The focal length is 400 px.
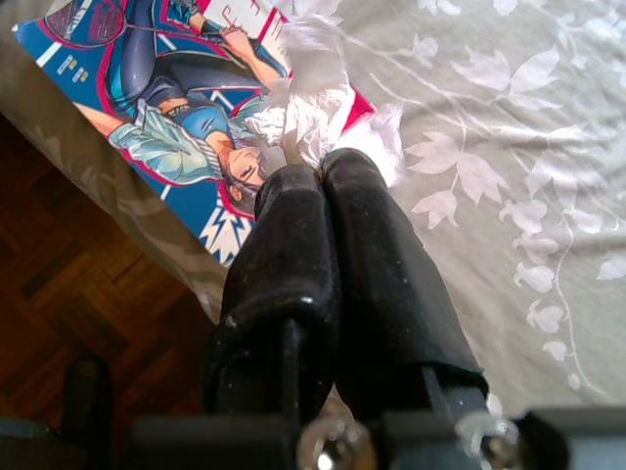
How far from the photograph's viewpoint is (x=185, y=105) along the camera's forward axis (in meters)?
0.26

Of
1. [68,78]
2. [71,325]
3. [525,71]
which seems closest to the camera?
[68,78]

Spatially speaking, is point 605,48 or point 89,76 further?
point 605,48

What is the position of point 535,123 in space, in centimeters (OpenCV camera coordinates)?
(16.9, -8.0, 29.3)

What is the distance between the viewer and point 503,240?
28.1 centimetres

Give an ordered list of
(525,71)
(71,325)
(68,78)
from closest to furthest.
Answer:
(68,78) < (525,71) < (71,325)

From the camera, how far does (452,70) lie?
292 millimetres

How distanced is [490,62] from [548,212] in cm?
12.2

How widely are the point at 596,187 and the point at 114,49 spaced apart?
1.181 feet

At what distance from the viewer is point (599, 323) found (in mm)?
280

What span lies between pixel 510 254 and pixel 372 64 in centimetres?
17.1

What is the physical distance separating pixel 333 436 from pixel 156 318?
67.8 cm

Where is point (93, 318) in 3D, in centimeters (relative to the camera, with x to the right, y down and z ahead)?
(-37.2, 15.0, 66.0)

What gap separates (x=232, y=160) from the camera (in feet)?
0.85

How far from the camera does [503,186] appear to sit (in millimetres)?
286

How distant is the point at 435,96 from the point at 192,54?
17.6 centimetres

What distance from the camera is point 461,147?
286 millimetres

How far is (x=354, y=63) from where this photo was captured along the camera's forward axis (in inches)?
11.14

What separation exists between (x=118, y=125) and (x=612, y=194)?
359 millimetres

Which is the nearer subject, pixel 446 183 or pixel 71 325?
pixel 446 183

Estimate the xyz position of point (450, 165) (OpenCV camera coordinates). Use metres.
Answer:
(0.101, -0.047, 0.284)

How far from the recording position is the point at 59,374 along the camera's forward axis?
653 mm
